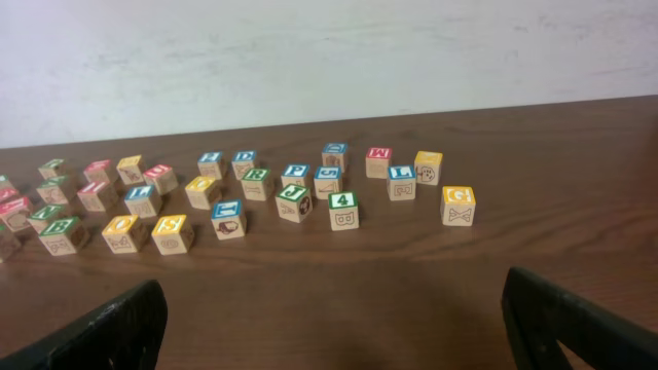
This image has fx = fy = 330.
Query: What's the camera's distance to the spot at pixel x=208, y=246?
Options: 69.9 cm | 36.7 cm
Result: 36.7 cm
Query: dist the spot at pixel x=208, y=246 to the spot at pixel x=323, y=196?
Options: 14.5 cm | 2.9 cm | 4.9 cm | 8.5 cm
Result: 14.5 cm
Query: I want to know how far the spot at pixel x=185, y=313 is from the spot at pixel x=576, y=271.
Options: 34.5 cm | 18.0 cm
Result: 34.5 cm
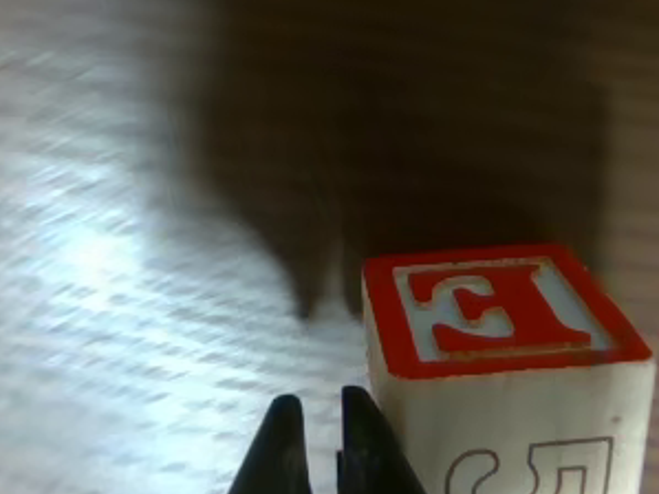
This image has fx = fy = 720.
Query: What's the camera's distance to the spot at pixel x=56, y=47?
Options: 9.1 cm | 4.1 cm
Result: 9.1 cm
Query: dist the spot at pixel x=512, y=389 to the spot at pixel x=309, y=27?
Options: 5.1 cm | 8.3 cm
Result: 5.1 cm
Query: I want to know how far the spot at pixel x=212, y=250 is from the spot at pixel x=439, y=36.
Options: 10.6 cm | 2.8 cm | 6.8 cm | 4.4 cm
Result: 4.4 cm
